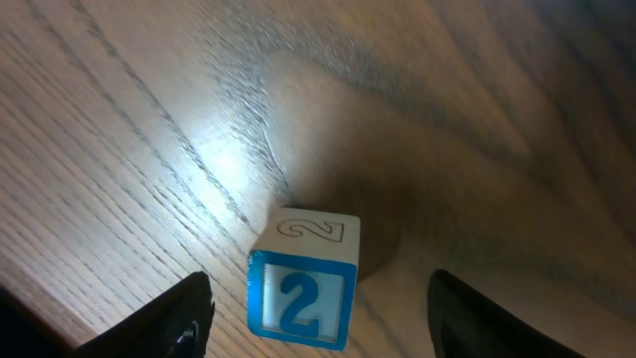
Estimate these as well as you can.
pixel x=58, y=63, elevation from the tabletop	0.0 centimetres
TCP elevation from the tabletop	2.3 centimetres
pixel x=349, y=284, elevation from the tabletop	3.1 centimetres
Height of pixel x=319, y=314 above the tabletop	3.0 centimetres
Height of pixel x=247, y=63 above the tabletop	0.0 centimetres
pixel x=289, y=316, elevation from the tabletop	3.0 centimetres
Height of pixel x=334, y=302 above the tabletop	3.1 centimetres
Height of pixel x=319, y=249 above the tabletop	2.6 centimetres
